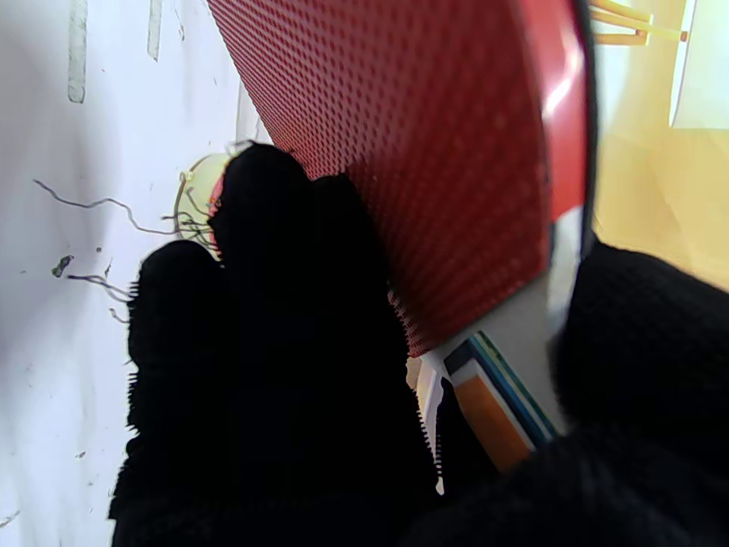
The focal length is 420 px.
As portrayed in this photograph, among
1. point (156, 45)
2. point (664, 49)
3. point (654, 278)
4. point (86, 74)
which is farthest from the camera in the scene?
point (664, 49)

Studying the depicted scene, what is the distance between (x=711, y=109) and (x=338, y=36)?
55.4 centimetres

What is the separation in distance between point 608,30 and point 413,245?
55.1 centimetres

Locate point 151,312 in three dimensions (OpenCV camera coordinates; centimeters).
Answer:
(-4.4, 0.8, 8.8)

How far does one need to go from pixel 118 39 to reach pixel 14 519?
0.241 meters

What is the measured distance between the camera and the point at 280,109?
13.2 centimetres

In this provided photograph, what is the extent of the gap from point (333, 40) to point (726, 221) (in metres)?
0.525

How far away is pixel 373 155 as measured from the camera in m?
0.088

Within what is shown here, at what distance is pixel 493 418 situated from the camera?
87mm

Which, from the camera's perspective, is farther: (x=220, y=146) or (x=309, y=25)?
(x=220, y=146)

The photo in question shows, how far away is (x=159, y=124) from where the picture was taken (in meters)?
0.247

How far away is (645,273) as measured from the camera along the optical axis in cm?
6.1

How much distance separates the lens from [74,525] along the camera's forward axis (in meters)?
0.254

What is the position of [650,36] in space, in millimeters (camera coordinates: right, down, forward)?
(334, -277, 464)

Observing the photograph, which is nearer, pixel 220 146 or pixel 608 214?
pixel 220 146

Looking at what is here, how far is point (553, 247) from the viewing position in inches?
2.32

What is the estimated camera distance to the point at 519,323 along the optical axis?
7.1 centimetres

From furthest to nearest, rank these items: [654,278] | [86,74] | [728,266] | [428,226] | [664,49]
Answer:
[664,49] > [728,266] > [86,74] > [428,226] > [654,278]

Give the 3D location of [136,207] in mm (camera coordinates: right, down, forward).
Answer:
(-130, -38, 243)

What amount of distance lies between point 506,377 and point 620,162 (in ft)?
1.570

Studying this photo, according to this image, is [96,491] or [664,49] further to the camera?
[664,49]

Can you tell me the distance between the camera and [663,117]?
0.451 metres

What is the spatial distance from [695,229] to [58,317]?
559mm
